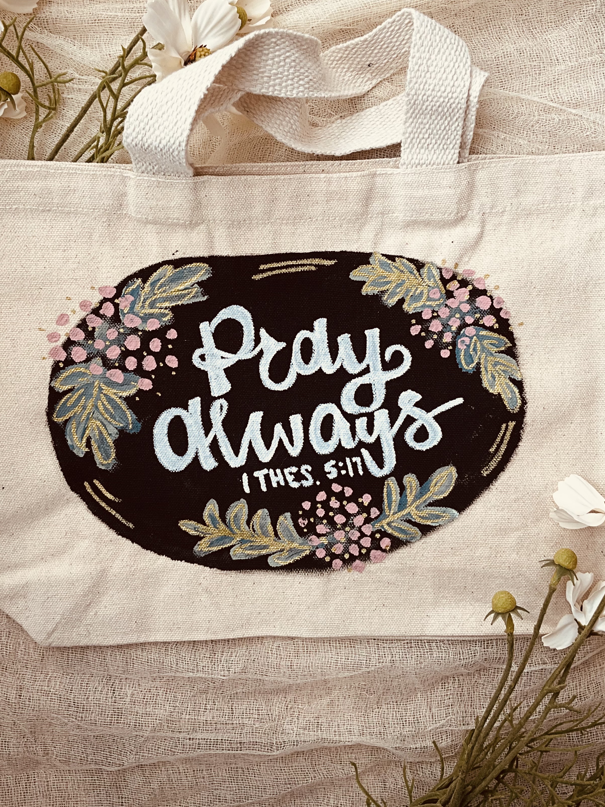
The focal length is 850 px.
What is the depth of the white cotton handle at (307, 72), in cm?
36.9
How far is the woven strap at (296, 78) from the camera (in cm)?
36.9
